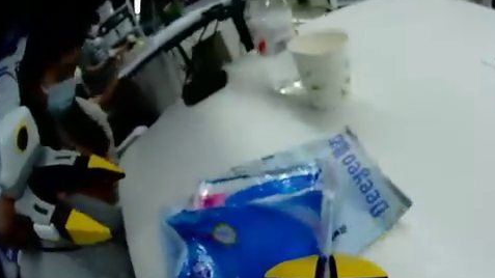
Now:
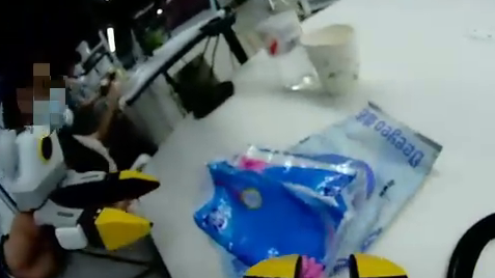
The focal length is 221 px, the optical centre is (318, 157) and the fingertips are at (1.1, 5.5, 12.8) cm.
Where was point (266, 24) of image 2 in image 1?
[262, 19]
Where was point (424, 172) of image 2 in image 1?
[385, 227]
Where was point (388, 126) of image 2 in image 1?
[357, 162]
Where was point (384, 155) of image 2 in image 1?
[346, 195]
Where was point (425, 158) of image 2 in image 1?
[390, 210]
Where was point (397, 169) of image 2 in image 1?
[356, 216]
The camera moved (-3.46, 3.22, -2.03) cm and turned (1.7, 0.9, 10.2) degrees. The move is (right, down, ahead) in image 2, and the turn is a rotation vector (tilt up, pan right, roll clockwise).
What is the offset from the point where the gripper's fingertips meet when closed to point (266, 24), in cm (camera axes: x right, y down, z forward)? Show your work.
In image 1: (262, 19)
Lens distortion: too large to triangulate
Estimated depth: about 23.9 cm
Right of the camera: about -6.7 cm
Down from the camera: about -17.1 cm
Offset = (right, down, depth) - fingertips = (-6.7, -17.1, 23.9) - (1.1, 5.5, 12.8) = (-7.8, -22.6, 11.1) cm
Between the fingers? no
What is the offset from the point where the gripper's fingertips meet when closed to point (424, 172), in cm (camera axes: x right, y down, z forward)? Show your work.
In image 1: (385, 227)
Lens distortion: small
Corrected for the turn = (385, 227) rotated by (-1.7, -0.9, -10.2) degrees = (394, 221)
Shift in y = 221 - 172 = 49 px
Pixels from centre = 221 - 157 = 64 px
Depth = (focal length * move down - pixels from centre * move ahead) / shift = (221 * 3.22 - 64 * (-2.03)) / 49 = (711.62 - (-129.92)) / 49 = 841.54 / 49 = 17.2 cm
Right of the camera: about 9.1 cm
Down from the camera: about 1.3 cm
Offset = (right, down, depth) - fingertips = (9.1, 1.3, 17.2) - (1.1, 5.5, 12.8) = (8.0, -4.2, 4.4) cm
Between the fingers? no
